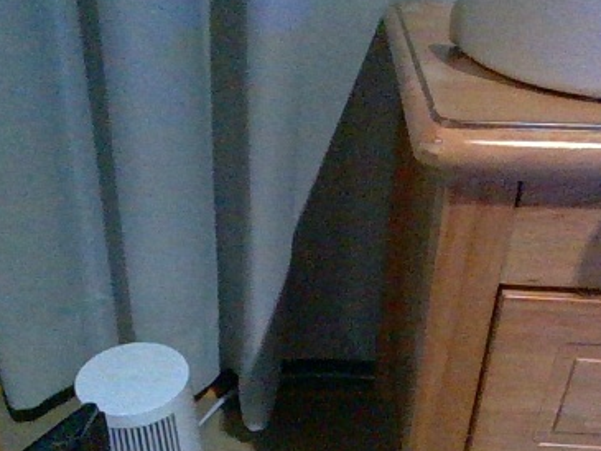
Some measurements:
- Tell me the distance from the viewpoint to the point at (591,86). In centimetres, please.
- 34.7cm
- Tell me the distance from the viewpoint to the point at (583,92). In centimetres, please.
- 35.1cm
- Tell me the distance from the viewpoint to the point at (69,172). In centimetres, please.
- 70.6cm
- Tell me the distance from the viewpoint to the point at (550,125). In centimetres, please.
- 31.8cm
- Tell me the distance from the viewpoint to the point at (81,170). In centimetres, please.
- 70.9cm
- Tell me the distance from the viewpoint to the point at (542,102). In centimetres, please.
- 34.7cm
